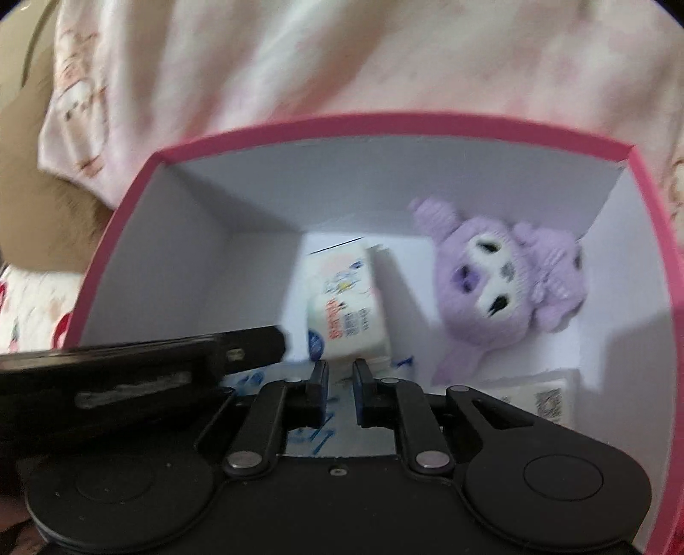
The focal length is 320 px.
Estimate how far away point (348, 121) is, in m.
0.14
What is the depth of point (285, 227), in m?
0.25
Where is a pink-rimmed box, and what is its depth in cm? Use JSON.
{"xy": [384, 122], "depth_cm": 14.1}
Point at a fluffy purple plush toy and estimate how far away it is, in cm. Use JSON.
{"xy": [504, 282], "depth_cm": 15.9}
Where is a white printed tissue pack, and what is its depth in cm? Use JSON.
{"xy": [346, 312], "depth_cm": 17.5}
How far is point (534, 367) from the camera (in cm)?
16.3
